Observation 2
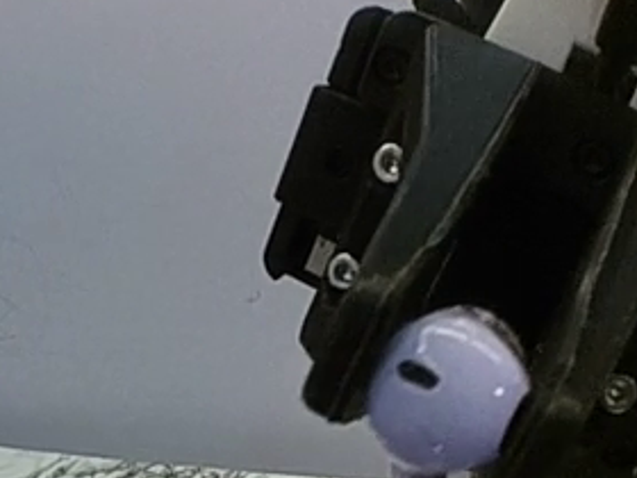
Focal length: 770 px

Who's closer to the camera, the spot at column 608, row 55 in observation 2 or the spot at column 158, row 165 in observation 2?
The spot at column 608, row 55 in observation 2.

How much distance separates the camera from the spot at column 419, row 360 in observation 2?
2.8 inches.

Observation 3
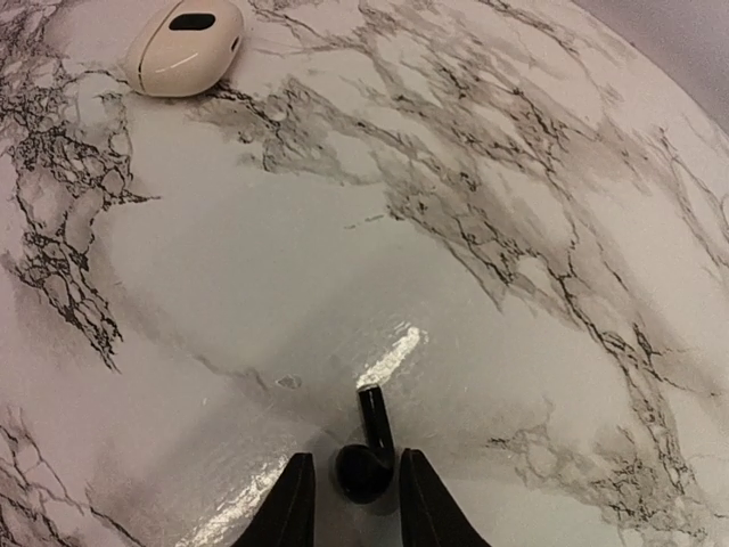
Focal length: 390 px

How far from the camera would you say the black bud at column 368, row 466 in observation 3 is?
3.5 inches.

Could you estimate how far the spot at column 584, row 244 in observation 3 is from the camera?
5.0 inches.

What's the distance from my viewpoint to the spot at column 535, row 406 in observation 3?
4.2 inches.

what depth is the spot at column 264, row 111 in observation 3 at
5.4 inches.

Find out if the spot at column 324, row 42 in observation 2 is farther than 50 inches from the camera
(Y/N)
N.

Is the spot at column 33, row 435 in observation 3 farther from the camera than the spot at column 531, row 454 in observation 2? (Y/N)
Y.

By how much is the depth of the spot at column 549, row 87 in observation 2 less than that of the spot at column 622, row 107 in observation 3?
1.1 inches.

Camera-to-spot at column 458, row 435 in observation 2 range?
2.8 inches.

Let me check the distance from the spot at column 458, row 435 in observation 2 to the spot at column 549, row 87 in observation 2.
3.1 inches.

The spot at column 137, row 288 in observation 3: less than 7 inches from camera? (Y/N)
Y.

